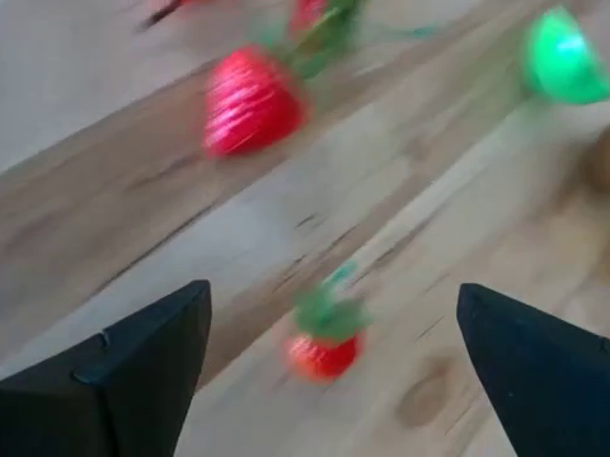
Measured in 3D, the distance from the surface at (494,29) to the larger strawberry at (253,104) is 152mm.
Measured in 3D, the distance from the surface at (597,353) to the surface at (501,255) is 131mm.
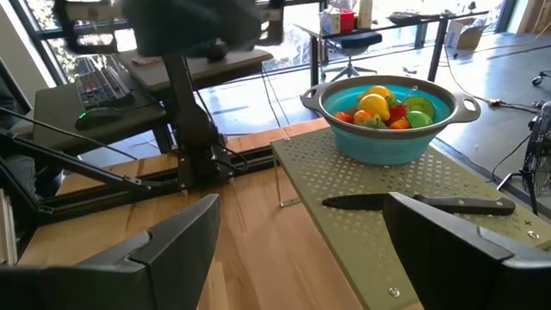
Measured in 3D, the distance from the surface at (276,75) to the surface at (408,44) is 1836mm.
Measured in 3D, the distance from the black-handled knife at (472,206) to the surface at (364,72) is 3271mm.
